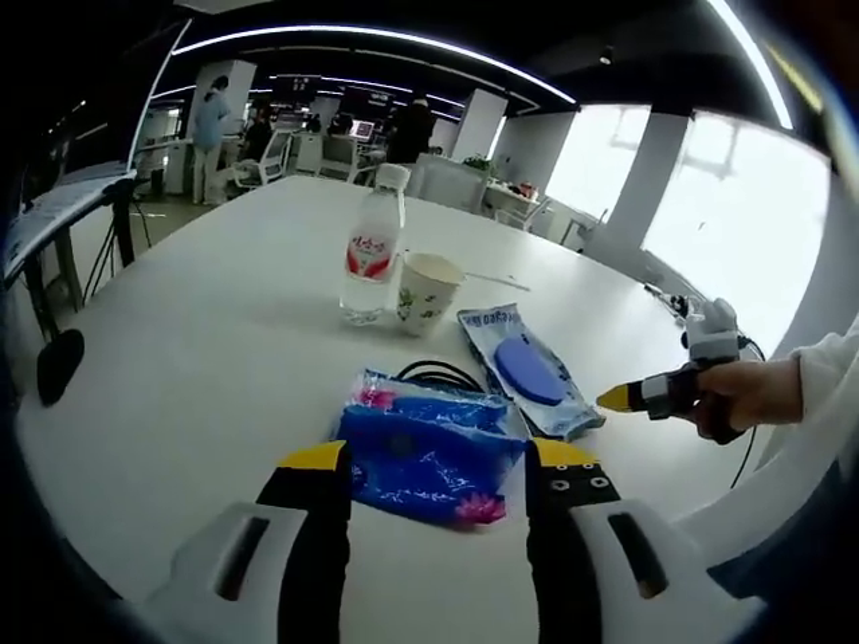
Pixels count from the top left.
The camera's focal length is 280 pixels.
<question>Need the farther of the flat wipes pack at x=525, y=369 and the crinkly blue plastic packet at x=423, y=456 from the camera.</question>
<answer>the flat wipes pack</answer>
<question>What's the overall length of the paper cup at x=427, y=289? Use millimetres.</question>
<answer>97 millimetres</answer>
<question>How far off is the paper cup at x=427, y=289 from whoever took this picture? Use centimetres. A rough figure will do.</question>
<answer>30 centimetres</answer>
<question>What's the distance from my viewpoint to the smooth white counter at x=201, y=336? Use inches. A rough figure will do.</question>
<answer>9 inches</answer>
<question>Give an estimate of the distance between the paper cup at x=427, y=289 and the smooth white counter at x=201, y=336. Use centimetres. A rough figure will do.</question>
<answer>25 centimetres</answer>
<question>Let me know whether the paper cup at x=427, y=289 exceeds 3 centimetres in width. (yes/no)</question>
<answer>yes</answer>
